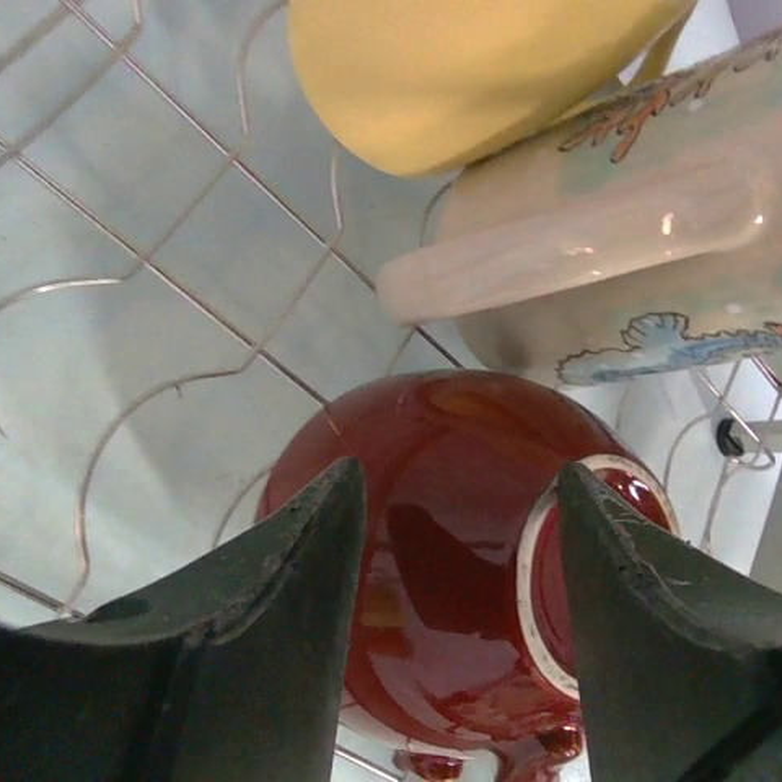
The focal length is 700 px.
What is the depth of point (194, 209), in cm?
23.5
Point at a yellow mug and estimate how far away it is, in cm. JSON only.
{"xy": [435, 80], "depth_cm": 18.2}
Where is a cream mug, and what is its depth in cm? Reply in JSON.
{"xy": [763, 207], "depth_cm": 15.2}
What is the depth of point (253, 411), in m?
0.243
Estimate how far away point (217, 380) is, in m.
0.236
